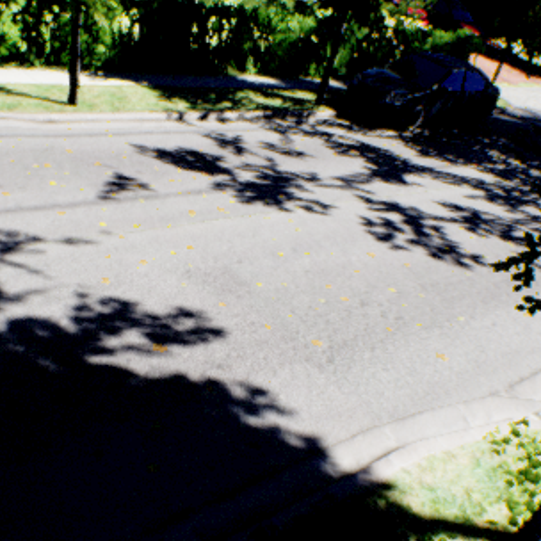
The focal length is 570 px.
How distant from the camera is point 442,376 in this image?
6.33m

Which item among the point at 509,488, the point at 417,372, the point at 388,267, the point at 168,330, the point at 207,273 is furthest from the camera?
the point at 388,267

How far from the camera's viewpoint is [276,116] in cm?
1433

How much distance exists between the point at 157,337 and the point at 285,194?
489 cm

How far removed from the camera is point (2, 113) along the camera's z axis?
10.1m

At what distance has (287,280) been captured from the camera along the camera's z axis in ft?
24.2

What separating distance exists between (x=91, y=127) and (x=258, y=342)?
22.3 feet

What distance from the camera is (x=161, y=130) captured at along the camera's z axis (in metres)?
11.6

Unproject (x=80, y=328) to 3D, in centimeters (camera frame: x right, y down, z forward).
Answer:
(-192, 59, 550)

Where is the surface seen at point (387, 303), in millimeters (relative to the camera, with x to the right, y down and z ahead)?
(1432, 445, 7462)

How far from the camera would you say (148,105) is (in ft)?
41.0

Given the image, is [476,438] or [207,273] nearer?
[476,438]

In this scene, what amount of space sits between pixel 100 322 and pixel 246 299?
5.97 ft

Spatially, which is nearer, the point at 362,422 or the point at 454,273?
the point at 362,422

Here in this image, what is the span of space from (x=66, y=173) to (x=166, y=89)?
6.07 m

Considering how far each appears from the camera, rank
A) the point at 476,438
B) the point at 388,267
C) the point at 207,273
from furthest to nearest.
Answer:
1. the point at 388,267
2. the point at 207,273
3. the point at 476,438

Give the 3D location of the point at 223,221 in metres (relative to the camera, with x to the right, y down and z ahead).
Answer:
(-0.73, -0.70, 8.46)

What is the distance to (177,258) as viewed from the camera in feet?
23.6

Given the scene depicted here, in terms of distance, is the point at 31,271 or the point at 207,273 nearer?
the point at 31,271

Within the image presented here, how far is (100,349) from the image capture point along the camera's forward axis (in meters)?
5.30

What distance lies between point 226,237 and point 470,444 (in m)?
4.17

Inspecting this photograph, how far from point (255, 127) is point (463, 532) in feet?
34.3

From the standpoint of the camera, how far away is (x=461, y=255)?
940cm
